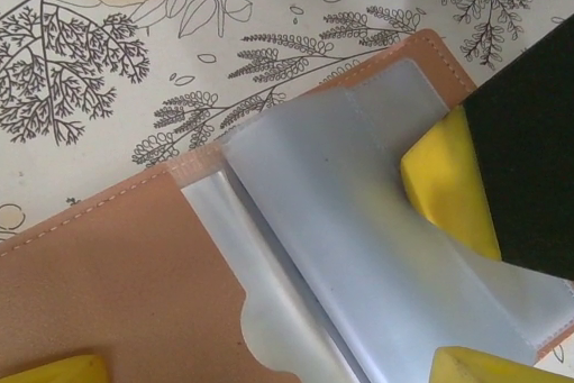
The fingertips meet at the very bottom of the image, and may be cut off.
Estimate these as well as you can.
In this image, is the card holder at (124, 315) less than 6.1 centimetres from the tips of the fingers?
Yes
